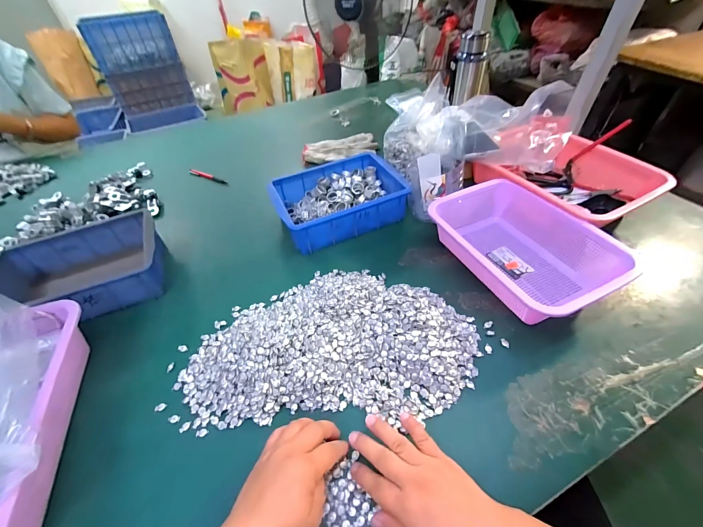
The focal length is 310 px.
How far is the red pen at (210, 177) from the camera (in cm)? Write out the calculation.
Edges: (189, 171), (227, 183)
Real span parallel to the image plane ~ 10.2 cm
Span in pixels = sqrt((227 - 189)**2 + (183 - 171)**2) = 40 px
Depth = focal length * real span / span in pixels = 310 * 10.2 / 40 = 79.0 cm
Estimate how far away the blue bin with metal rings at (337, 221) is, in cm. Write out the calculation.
Edges: (282, 222), (404, 178)
Real span parallel to the image plane ~ 26.0 cm
Span in pixels = sqrt((404 - 282)**2 + (222 - 178)**2) = 130 px
Depth = focal length * real span / span in pixels = 310 * 26.0 / 130 = 62.0 cm
